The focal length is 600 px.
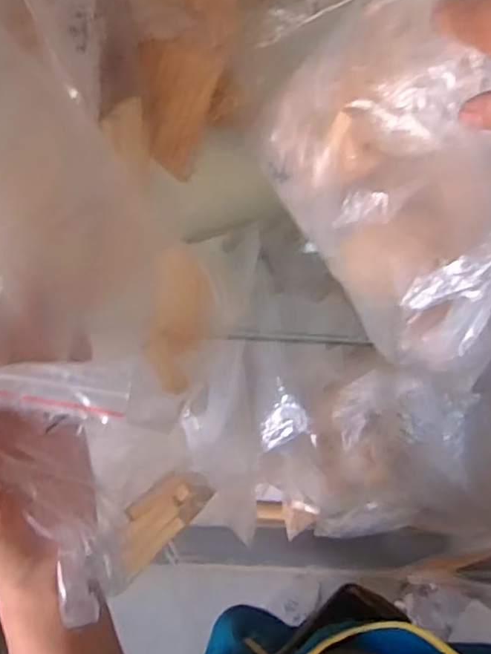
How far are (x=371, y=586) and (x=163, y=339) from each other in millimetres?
1363

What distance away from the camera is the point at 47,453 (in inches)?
12.44

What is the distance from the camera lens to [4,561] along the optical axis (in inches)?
11.58

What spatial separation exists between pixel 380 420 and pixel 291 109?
0.442 meters

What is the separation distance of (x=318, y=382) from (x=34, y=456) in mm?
473

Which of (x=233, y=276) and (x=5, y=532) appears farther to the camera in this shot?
(x=233, y=276)

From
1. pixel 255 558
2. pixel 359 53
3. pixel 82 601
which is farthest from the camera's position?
pixel 255 558

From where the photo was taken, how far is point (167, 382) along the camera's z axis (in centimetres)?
37.6

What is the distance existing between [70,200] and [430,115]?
0.672 ft

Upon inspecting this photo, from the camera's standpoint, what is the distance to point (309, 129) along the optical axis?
375 millimetres

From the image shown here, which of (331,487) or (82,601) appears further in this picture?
(331,487)

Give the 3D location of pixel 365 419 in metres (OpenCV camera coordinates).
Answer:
(0.146, 0.115, 0.734)

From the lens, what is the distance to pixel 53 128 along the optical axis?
0.329 m

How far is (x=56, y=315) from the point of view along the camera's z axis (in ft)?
1.102

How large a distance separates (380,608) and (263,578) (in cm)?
93.6

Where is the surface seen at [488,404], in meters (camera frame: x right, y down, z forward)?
(0.253, 0.083, 0.638)

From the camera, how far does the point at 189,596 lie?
1386mm

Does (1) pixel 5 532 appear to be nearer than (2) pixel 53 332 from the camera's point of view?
Yes

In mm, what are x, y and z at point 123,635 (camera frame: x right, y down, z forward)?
(-271, 690, 1262)

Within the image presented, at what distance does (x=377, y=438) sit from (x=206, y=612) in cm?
89.8

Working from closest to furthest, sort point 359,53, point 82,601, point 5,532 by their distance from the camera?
1. point 5,532
2. point 82,601
3. point 359,53

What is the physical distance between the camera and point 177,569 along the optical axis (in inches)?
54.28

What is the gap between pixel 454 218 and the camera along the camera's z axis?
0.343m
